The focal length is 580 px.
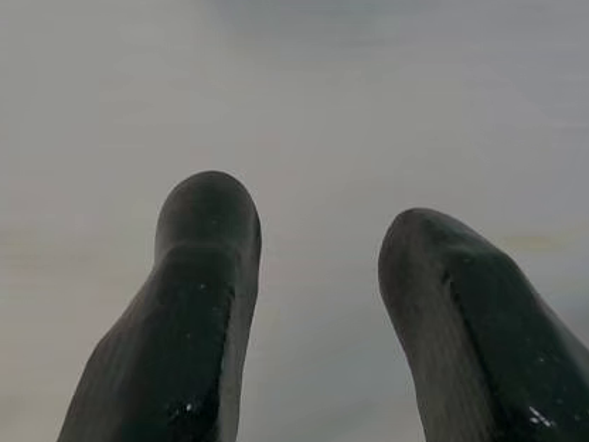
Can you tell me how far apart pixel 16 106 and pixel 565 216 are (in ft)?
0.79

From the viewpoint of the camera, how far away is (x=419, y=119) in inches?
8.76

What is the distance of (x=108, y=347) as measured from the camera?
0.06m

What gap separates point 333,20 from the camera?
0.644 ft

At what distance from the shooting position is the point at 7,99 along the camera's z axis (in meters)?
0.24

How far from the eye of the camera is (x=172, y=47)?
8.28 inches

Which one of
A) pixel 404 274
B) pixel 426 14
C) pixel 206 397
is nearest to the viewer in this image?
pixel 206 397

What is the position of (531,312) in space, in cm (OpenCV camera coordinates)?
(2.7, 1.0, 6.7)

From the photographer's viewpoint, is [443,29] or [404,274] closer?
[404,274]

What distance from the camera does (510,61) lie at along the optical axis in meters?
0.20

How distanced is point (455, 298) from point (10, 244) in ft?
0.98

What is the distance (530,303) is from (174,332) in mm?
41

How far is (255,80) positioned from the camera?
217mm

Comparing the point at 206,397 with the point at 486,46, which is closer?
the point at 206,397

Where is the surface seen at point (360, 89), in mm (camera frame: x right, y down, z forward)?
(25, -49, 216)

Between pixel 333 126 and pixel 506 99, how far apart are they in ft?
0.21

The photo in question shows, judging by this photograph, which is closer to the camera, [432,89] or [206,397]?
[206,397]

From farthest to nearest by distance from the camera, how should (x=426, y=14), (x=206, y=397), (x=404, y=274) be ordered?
(x=426, y=14), (x=404, y=274), (x=206, y=397)

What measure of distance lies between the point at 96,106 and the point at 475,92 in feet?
0.49

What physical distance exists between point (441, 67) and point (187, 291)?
0.17 meters

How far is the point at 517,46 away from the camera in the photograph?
197mm

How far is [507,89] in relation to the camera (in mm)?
210

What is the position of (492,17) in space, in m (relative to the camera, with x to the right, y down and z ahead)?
(0.066, -0.068, 0.190)
